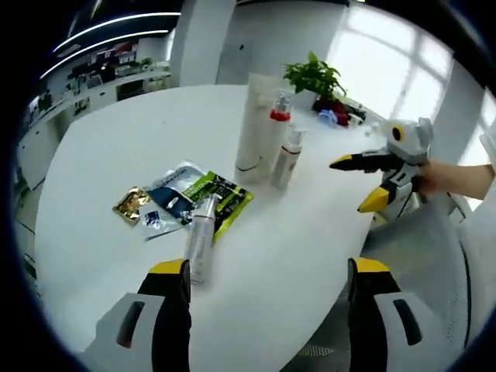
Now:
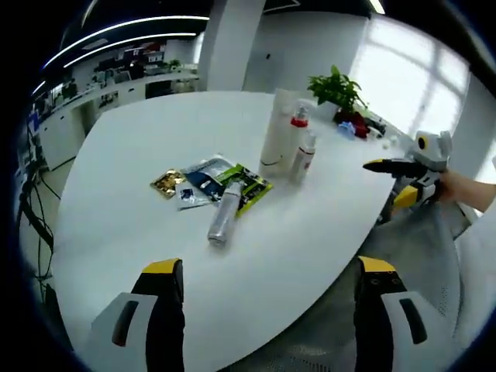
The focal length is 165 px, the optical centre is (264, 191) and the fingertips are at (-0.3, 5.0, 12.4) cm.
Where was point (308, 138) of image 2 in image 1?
[291, 134]
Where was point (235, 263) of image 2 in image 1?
[217, 298]
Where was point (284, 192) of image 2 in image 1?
[266, 201]
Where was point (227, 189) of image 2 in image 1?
[197, 210]
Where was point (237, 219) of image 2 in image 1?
[214, 245]
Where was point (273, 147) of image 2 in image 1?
[249, 148]
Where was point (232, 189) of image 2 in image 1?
[203, 209]
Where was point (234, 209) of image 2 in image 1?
[208, 235]
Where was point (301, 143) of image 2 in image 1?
[284, 141]
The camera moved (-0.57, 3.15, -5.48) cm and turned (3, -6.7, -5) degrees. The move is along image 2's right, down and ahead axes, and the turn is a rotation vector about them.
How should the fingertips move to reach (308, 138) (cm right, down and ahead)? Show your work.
In image 1: (291, 134)
Lens distortion: small
Without the rotation = (291, 134) rotated by (-3, 6.7, 5) degrees = (315, 145)
Parallax in x = 315 - 308 = 7 px, too small to triangulate
Depth by eye ≈ 29.5 cm
Right of the camera ≈ 8.3 cm
Down from the camera ≈ -10.1 cm
From the fingertips = (right, down, depth) - fingertips = (8.3, -10.1, 29.5) - (-0.3, 5.0, 12.4) = (8.6, -15.1, 17.1) cm
Between the fingers? no
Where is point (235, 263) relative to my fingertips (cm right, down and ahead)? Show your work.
In image 1: (217, 298)
Lens distortion: too large to triangulate
Depth by eye ≈ 20.5 cm
Right of the camera ≈ -4.0 cm
Down from the camera ≈ 9.9 cm
From the fingertips = (right, down, depth) - fingertips = (-4.0, 9.9, 20.5) - (-0.3, 5.0, 12.4) = (-3.7, 4.9, 8.1) cm
Between the fingers? no
